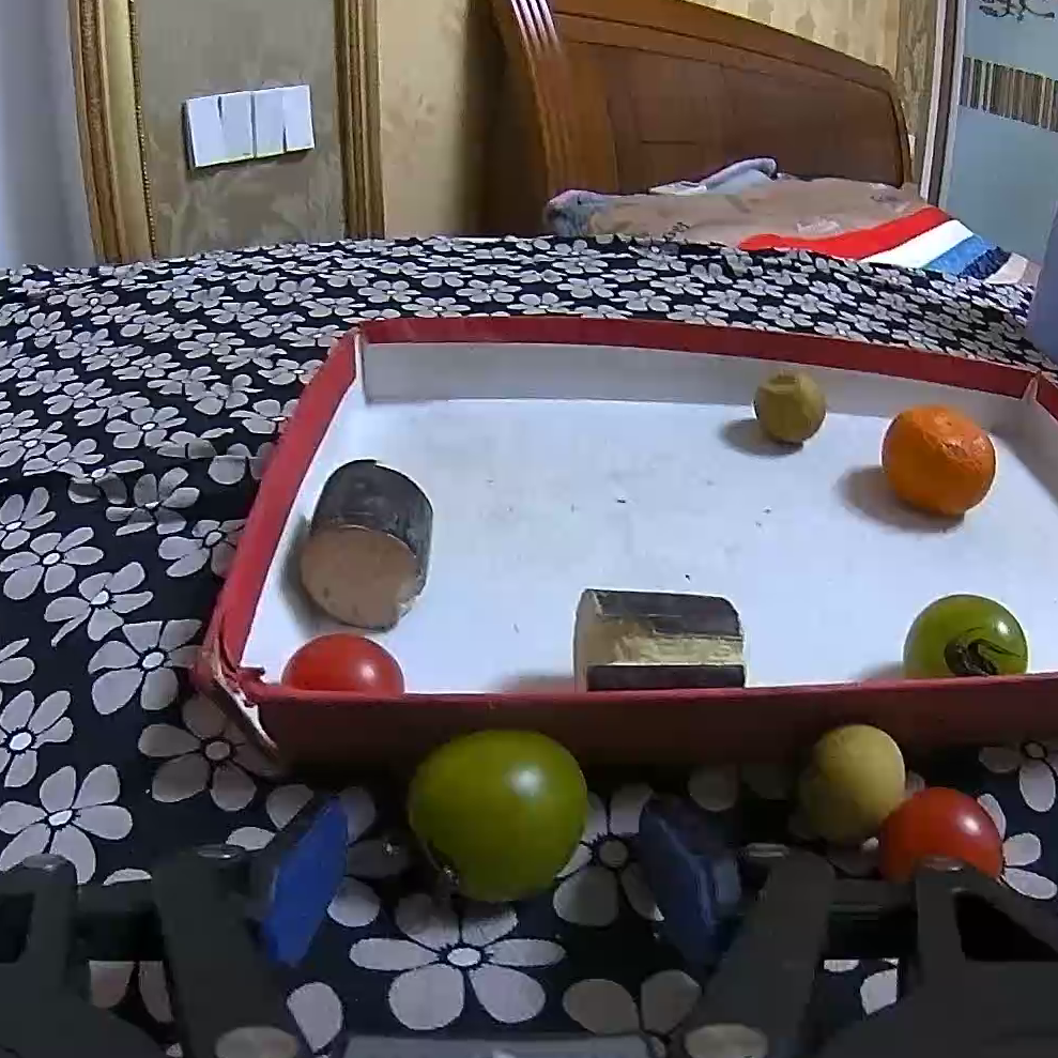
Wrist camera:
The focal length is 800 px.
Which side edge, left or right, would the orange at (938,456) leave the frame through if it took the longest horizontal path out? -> left
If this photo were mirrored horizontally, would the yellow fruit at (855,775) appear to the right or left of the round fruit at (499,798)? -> left
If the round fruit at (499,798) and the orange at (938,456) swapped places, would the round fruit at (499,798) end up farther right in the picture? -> yes
